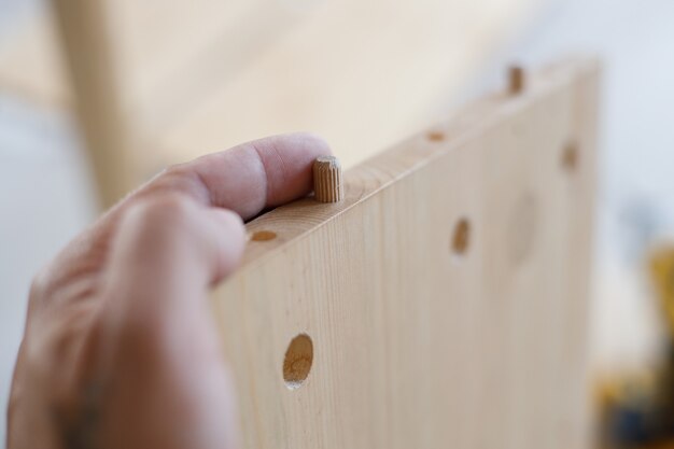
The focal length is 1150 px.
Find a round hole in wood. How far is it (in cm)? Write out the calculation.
Location: (297, 361)
Endpoints: (291, 389), (305, 334)
Size in the image = sqrt((305 - 291)**2 + (389 - 334)**2) = 57 px
Physical size ~ 1.5 cm
Depth = focal length * physical size / size in the image = 1150 * 1.5 / 57 = 30.3 cm
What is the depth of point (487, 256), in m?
0.398
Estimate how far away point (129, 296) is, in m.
0.256
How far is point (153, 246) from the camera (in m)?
0.264
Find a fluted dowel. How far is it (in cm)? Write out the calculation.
Location: (327, 180)
Endpoints: (324, 156), (331, 201)
Size in the image = sqrt((331 - 324)**2 + (201 - 156)**2) = 46 px
Physical size ~ 1.3 cm
Depth = focal length * physical size / size in the image = 1150 * 1.3 / 46 = 32.5 cm
